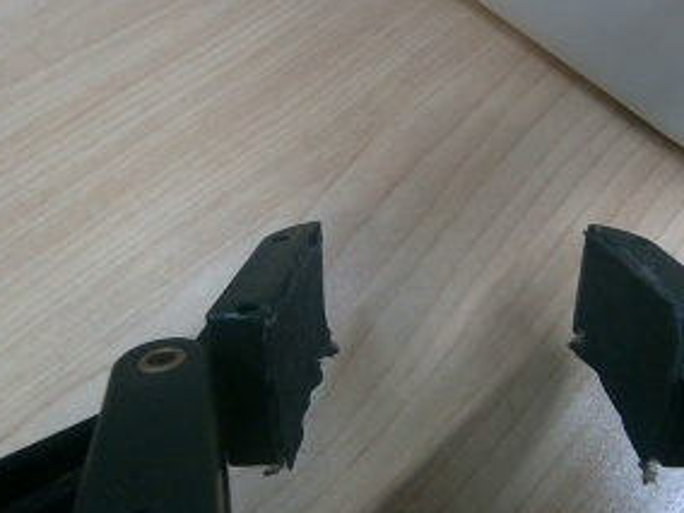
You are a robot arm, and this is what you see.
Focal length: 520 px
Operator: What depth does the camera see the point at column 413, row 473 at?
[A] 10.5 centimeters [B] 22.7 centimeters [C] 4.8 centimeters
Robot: [A] 10.5 centimeters
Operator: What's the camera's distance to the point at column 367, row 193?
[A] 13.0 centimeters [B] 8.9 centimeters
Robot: [A] 13.0 centimeters
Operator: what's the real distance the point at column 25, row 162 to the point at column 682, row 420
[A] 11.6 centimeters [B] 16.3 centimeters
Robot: [B] 16.3 centimeters
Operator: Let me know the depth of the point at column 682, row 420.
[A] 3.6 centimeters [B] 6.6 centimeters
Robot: [B] 6.6 centimeters
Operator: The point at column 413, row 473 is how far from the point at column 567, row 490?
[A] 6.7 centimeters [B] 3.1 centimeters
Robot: [B] 3.1 centimeters
